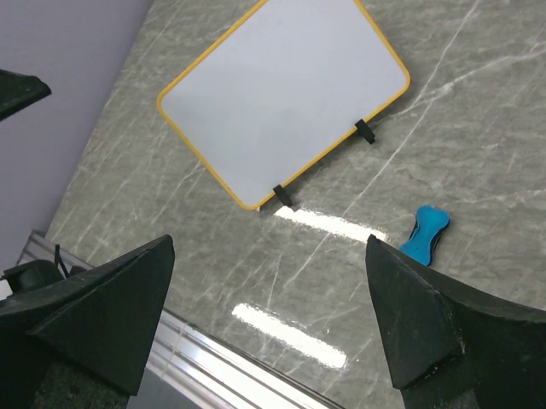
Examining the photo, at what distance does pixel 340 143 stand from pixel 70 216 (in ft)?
2.01

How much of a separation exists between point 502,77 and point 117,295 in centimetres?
50.3

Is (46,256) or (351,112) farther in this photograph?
(46,256)

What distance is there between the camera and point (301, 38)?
0.44 m

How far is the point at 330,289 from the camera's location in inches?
17.37

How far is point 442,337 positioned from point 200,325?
0.49 meters

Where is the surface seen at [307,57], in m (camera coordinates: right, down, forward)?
(0.037, -0.194, 0.446)

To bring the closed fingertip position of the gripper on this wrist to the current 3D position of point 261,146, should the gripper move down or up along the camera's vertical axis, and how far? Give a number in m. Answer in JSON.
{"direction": "up", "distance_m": 0.098}

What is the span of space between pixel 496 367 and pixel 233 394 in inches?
18.46

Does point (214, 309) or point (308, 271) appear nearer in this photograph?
point (308, 271)

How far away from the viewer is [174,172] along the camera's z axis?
62.9cm

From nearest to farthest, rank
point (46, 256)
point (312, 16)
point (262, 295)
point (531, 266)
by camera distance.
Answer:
point (531, 266) → point (312, 16) → point (262, 295) → point (46, 256)

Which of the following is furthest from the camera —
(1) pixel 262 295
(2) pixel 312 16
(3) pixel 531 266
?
(1) pixel 262 295

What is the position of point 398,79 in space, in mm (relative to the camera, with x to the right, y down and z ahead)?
(161, -167, 452)

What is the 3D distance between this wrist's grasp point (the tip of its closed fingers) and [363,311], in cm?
31.1

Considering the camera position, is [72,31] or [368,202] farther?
[72,31]

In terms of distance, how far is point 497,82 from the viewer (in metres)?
0.42

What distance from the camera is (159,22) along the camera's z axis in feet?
2.62

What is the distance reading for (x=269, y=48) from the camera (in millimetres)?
443

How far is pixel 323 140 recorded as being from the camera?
472mm

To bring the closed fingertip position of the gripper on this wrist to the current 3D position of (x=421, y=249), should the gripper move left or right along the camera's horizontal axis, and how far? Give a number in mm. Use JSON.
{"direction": "right", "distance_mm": 169}

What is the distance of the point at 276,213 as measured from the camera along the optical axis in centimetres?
50.9

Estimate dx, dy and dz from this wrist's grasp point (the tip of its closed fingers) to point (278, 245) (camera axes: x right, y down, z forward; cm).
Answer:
(0.3, 4.5, 34.3)

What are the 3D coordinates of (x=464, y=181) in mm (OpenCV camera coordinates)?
(226, -26, 408)

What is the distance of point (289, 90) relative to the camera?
0.45 m

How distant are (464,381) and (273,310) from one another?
1.363ft

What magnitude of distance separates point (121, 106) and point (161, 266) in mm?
750
